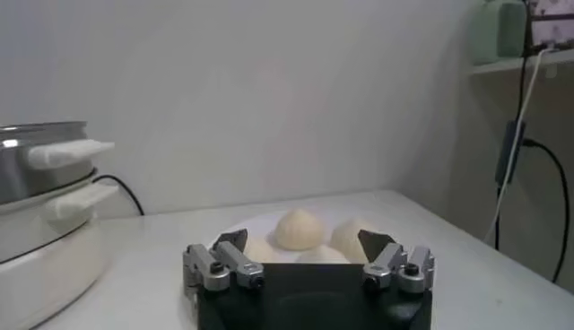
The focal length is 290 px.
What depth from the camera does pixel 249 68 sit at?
2.013 ft

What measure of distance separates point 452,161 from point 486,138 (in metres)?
0.11

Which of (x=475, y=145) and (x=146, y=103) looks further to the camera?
(x=475, y=145)

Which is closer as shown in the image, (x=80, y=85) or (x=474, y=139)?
(x=80, y=85)

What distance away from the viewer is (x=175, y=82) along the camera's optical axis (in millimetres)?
597

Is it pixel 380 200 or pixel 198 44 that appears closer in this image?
pixel 198 44

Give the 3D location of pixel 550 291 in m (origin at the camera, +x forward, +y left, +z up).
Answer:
(0.362, -0.322, -0.155)

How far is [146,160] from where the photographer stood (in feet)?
2.05

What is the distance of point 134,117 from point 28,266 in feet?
1.18

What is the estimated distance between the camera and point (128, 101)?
593mm

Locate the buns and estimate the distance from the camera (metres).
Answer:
[298, 230], 0.445 metres

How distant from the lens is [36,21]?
0.54m

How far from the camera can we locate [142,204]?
0.65 meters

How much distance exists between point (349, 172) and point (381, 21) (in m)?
0.34

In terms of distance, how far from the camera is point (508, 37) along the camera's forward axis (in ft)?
2.06

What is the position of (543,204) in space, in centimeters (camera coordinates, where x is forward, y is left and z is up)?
(81.5, -71.0, -10.5)

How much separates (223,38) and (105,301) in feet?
1.62

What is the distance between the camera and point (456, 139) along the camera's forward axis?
73.3 cm
